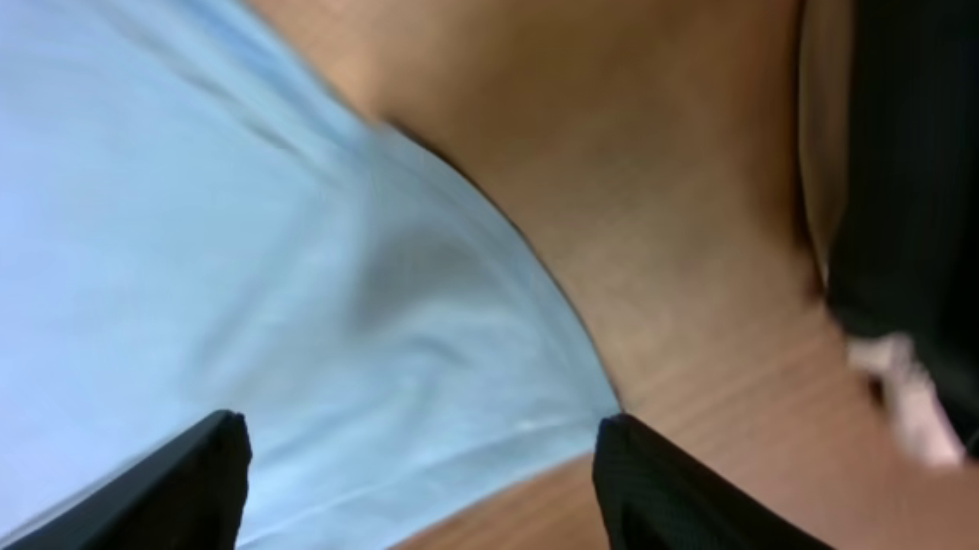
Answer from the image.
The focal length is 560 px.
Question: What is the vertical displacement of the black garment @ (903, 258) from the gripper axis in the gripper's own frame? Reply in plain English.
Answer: The TCP, moving up or down in the tool frame to center on the black garment @ (903, 258), needs to go 9 mm up.

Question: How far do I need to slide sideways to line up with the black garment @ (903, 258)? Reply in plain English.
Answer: Lining my fingers up with the black garment @ (903, 258) takes a sideways move of 120 mm right.

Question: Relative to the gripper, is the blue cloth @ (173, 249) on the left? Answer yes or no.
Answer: Yes

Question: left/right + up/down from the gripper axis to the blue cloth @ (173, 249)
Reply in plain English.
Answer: The alignment correction needed for the blue cloth @ (173, 249) in the gripper's frame is 93 mm left and 20 mm down.

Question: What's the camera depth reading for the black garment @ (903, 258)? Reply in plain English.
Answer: The depth of the black garment @ (903, 258) is 138 mm.

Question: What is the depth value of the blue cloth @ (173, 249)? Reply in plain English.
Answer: The blue cloth @ (173, 249) sits 209 mm from the camera.

